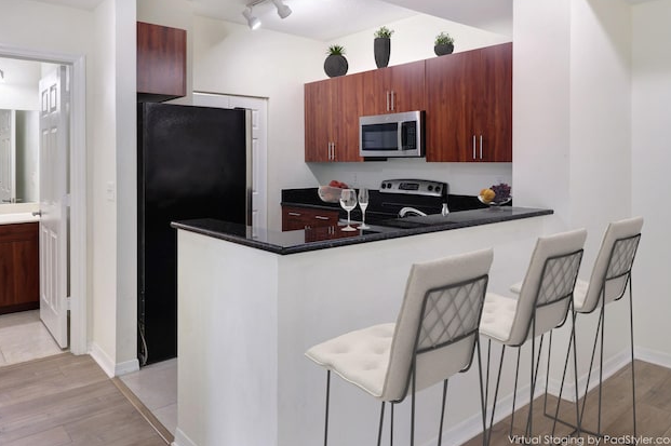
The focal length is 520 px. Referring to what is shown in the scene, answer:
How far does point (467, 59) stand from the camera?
3.85 metres

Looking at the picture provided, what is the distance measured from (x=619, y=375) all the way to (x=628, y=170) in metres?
1.30

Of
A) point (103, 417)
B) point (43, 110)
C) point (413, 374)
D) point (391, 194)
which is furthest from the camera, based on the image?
point (391, 194)

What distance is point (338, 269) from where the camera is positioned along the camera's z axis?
1913 mm

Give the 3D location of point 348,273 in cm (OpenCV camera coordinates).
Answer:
(5, 19, 195)

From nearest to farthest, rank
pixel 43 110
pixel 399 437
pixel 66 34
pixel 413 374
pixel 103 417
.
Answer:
pixel 413 374 < pixel 399 437 < pixel 103 417 < pixel 66 34 < pixel 43 110

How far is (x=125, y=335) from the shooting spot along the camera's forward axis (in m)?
3.26

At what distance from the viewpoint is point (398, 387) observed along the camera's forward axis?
4.55 feet

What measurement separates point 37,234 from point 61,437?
8.37ft

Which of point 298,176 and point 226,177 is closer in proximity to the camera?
point 226,177

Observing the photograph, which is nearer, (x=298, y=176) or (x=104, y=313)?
(x=104, y=313)

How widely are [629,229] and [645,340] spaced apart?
5.63 feet

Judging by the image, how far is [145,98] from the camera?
3.76 metres

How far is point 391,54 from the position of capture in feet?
15.7

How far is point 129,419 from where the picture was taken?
2691mm

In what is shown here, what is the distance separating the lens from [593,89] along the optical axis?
2.97 metres

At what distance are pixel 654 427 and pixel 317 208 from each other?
10.1ft

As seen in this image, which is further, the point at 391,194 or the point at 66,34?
the point at 391,194

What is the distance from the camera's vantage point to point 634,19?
329 centimetres

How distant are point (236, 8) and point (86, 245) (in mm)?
2275

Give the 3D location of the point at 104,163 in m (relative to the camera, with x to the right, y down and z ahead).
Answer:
(-1.46, -0.38, 3.32)

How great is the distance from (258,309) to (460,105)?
8.85ft

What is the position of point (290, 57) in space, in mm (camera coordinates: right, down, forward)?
(-453, -1650, 5222)
